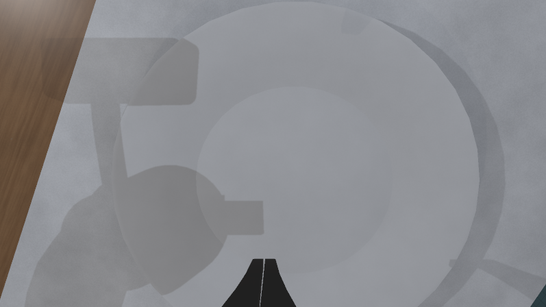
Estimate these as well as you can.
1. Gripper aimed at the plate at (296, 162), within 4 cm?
yep
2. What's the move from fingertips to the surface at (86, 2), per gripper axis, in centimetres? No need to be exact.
left 12 cm, up 11 cm, forward 12 cm
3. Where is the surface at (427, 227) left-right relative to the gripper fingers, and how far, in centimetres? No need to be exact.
right 11 cm
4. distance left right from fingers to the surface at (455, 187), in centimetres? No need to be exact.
right 12 cm
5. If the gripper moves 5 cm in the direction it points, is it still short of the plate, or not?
yep
